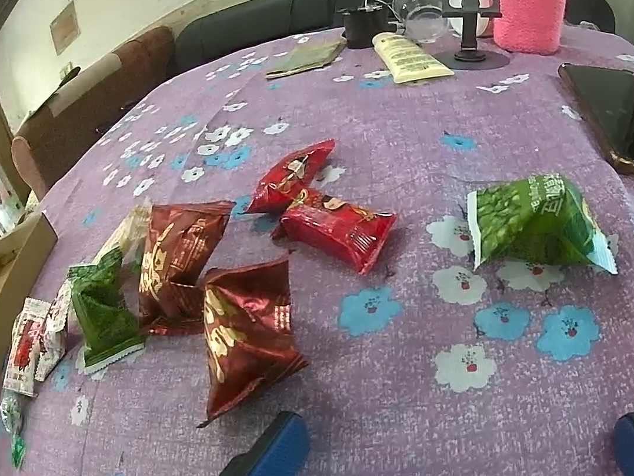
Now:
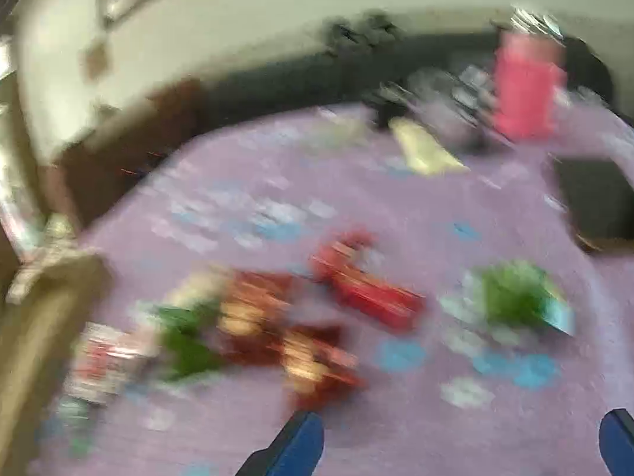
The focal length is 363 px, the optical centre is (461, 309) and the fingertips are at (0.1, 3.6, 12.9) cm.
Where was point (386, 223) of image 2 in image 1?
[356, 135]
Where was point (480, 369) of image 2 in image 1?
[485, 330]
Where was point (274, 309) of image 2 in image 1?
[193, 254]
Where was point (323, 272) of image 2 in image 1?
[269, 198]
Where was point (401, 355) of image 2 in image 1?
[368, 309]
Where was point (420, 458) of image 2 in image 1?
out of view
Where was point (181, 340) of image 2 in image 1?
[83, 304]
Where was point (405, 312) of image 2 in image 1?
[371, 244]
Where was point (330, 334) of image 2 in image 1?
[265, 283]
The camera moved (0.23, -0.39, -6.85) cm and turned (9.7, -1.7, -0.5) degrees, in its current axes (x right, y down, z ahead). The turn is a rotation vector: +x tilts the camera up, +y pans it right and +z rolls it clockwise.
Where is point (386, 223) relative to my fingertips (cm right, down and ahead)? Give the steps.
In image 1: (356, 135)
Lens distortion: too large to triangulate
Estimated depth ≈ 29.4 cm
Right of the camera ≈ -6.3 cm
Down from the camera ≈ -7.2 cm
Offset = (right, down, depth) - fingertips = (-6.3, -7.2, 29.4) - (0.1, 3.6, 12.9) = (-6.4, -10.8, 16.5) cm
Would closing now pinch that exact spot? no
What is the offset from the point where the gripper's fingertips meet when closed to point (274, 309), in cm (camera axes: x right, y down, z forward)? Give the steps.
In image 1: (193, 254)
Lens distortion: too large to triangulate
Estimated depth ≈ 19.9 cm
Right of the camera ≈ -11.4 cm
Down from the camera ≈ 0.0 cm
Offset = (right, down, depth) - fingertips = (-11.4, 0.0, 19.9) - (0.1, 3.6, 12.9) = (-11.5, -3.6, 7.0) cm
Would closing now pinch that exact spot? no
